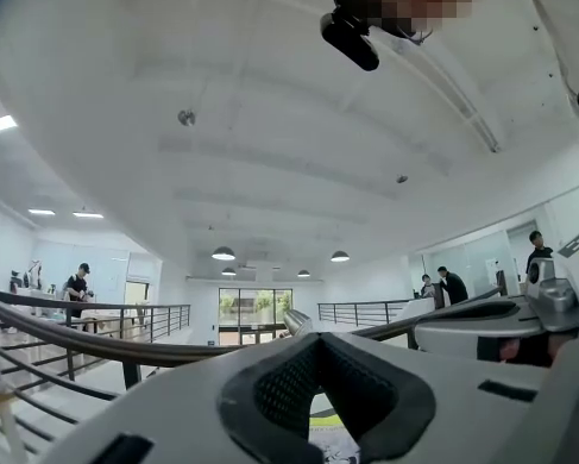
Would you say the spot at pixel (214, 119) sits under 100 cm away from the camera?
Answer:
no
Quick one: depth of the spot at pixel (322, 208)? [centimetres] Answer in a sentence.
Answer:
The camera is separated from the spot at pixel (322, 208) by 452.2 cm.
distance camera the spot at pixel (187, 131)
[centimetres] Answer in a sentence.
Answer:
The camera is separated from the spot at pixel (187, 131) by 255.0 cm.
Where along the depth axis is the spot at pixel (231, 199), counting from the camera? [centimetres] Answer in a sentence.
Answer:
The spot at pixel (231, 199) has a depth from the camera of 407.2 cm.
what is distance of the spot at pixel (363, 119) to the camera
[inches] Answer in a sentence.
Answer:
The distance between the lens and the spot at pixel (363, 119) is 94.2 in.
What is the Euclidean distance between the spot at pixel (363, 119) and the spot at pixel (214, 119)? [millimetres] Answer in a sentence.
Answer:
The direct distance between the spot at pixel (363, 119) and the spot at pixel (214, 119) works out to 2218 mm.
